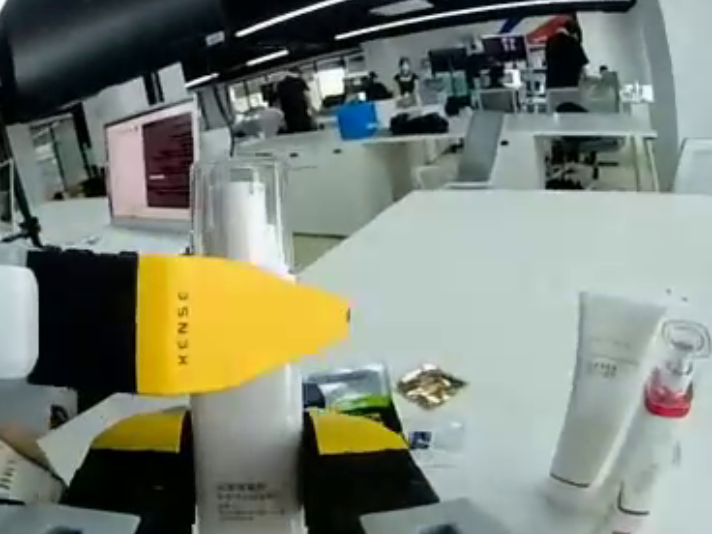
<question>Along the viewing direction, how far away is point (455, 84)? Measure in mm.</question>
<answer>About 5263 millimetres</answer>
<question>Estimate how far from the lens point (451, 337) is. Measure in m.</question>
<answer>About 0.544 metres</answer>
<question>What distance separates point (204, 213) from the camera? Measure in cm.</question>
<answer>About 9.8 centimetres</answer>
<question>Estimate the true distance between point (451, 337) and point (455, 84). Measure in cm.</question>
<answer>About 555.1 centimetres</answer>
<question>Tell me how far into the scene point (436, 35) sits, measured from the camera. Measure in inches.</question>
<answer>About 201.3 inches</answer>
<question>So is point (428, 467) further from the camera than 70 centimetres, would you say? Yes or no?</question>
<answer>No</answer>
